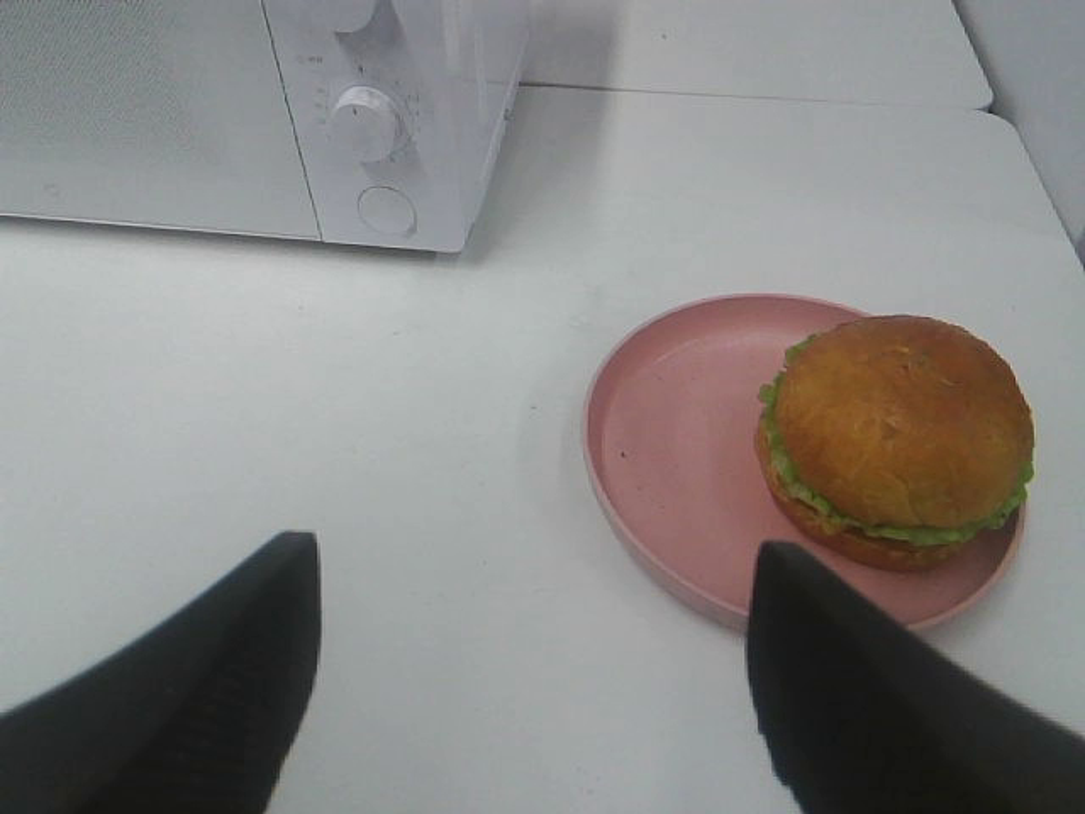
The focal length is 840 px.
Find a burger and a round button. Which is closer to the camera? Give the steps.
Burger: at (894, 428), depth ≈ 33.5 cm
Round button: at (385, 211), depth ≈ 51.6 cm
Compare the depths: 33.5 < 51.6
Closer: burger
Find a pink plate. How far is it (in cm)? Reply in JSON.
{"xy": [672, 411], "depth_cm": 45.5}
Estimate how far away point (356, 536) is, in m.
0.410
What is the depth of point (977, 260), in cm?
53.8
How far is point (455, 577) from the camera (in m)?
0.394
